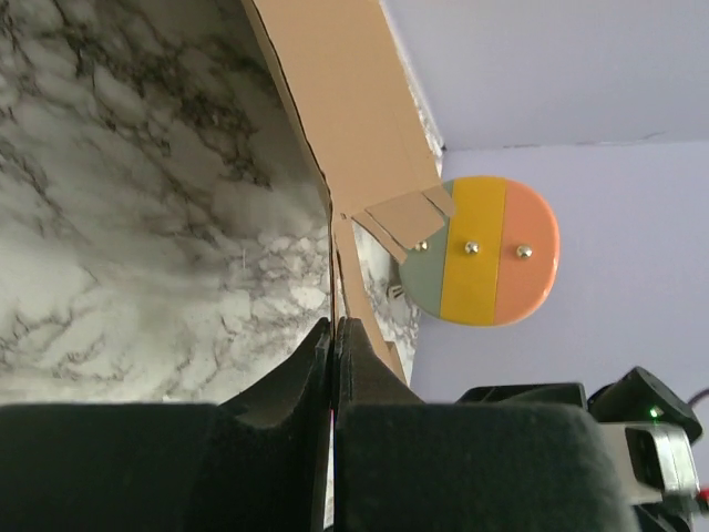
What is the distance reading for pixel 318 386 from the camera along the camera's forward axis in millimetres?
90

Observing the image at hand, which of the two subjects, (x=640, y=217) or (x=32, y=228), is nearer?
(x=32, y=228)

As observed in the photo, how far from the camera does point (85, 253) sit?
263mm

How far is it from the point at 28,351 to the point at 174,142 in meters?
0.166

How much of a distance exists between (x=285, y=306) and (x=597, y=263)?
2.179ft

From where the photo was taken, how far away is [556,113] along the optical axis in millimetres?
819

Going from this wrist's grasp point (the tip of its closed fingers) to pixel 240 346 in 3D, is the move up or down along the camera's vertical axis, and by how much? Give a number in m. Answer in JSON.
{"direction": "down", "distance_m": 0.050}

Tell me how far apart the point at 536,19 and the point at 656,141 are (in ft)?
1.372

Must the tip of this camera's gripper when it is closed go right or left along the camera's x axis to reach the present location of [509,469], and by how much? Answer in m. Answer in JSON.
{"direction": "right", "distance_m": 0.018}

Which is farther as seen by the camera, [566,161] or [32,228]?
[566,161]

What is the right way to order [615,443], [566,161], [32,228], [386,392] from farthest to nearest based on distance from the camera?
1. [566,161]
2. [615,443]
3. [32,228]
4. [386,392]

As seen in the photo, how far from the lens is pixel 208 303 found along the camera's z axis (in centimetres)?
36.0

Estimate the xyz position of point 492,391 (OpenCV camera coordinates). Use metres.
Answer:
(0.124, 0.111, 0.402)

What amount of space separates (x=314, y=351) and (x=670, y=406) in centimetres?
39.7

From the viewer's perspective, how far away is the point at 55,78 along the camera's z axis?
239 millimetres

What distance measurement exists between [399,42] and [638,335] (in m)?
0.663

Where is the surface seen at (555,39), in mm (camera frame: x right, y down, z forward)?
(297, -351, 648)

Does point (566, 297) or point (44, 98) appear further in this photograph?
point (566, 297)

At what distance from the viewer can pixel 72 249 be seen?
10.04 inches

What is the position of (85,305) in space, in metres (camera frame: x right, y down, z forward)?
(-0.168, 0.021, 0.265)

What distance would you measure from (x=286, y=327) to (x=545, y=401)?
0.260 m

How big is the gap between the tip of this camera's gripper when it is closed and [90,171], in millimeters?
207

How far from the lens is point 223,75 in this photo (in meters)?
0.353

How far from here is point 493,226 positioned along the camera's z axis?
25.41 inches

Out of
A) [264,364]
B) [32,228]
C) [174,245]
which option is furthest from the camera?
[264,364]

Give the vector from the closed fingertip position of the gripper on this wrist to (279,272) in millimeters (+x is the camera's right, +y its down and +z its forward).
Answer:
(-74, -18, 298)

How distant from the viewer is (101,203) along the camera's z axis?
0.882ft
